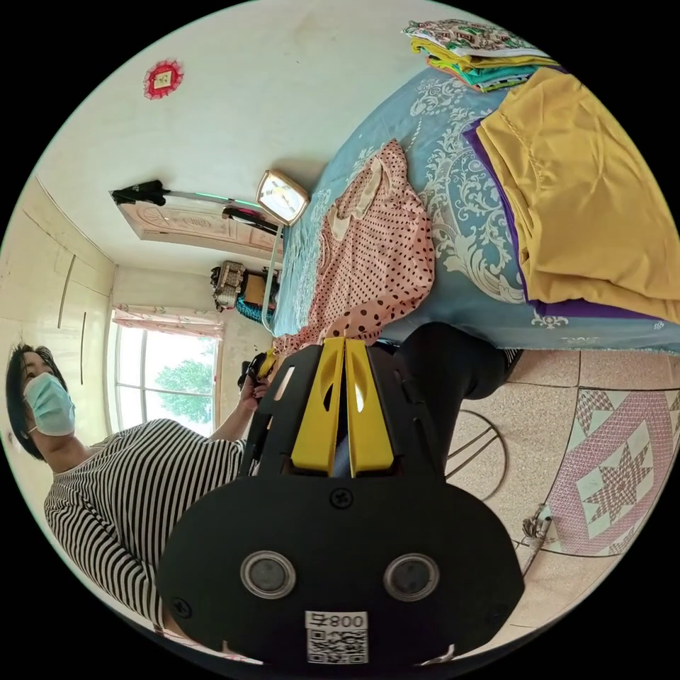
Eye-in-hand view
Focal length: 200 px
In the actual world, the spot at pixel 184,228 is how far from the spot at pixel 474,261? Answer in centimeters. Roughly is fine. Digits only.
254
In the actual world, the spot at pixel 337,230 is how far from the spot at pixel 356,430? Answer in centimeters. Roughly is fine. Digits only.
69
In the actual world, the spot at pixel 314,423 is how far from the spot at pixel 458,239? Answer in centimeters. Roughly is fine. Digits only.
32
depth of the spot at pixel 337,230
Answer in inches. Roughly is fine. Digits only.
24
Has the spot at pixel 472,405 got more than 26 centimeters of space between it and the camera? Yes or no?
Yes.
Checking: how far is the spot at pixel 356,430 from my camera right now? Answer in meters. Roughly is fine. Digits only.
0.07
